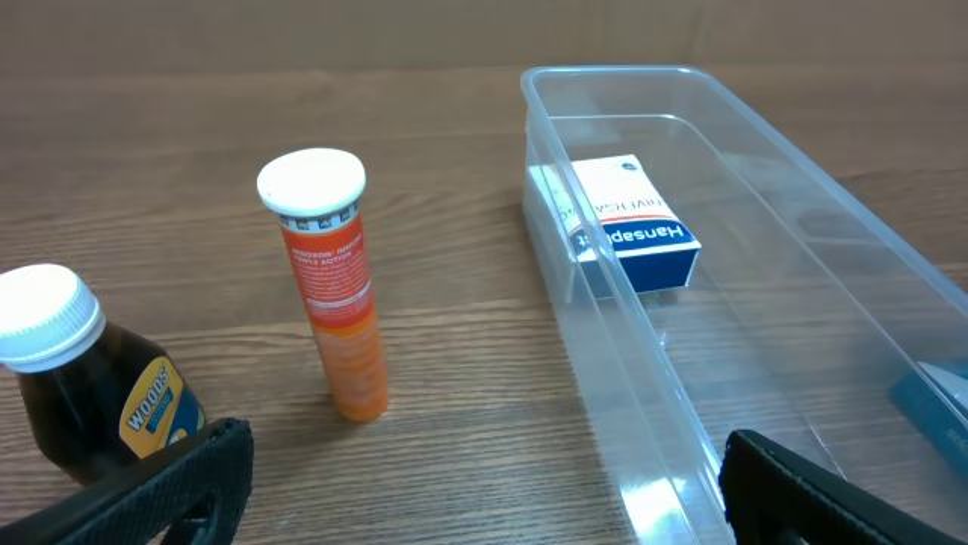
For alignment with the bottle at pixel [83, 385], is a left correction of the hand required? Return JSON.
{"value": true}
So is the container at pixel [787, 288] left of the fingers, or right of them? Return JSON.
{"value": "right"}
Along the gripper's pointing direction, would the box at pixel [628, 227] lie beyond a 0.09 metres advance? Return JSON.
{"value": true}
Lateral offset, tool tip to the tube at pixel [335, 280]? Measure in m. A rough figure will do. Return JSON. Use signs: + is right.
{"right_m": -0.05}
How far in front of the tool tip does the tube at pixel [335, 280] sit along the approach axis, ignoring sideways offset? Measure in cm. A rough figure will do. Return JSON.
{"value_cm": 8}
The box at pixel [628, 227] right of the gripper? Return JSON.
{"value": true}
